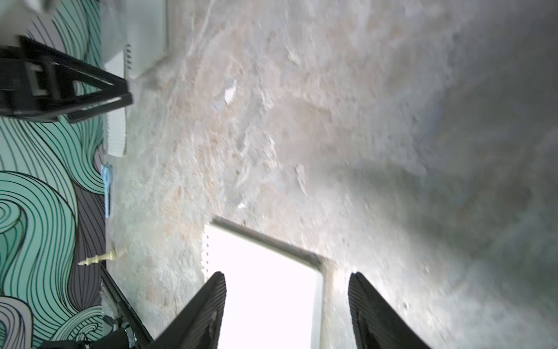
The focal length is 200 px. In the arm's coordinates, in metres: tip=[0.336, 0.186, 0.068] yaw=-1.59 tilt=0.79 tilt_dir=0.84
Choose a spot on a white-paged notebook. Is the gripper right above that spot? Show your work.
White-paged notebook: pixel (272, 316)
Going straight down, the gripper lands at: (338, 246)
Gap right in the picture ≈ -0.066 m
Gap up in the picture ≈ -0.076 m
Picture right, in the arm's axes = (cos(yaw), sin(yaw)) = (cos(-1.59), sin(-1.59)) = (-0.019, -1.000)
Picture up, in the arm's axes = (-sin(yaw), cos(yaw)) = (1.000, -0.019)
Move = gap right · picture right + gap up · picture up = -0.066 · (-0.019, -1.000) + (-0.076) · (1.000, -0.019) = (-0.075, 0.067) m
New position = tip + move = (0.336, 0.186) + (-0.075, 0.067) = (0.261, 0.253) m
Length of the move = √((-0.075)² + 0.067²) = 0.101 m
Lined up (within 0.02 m)? 0.101 ≥ 0.02, so no
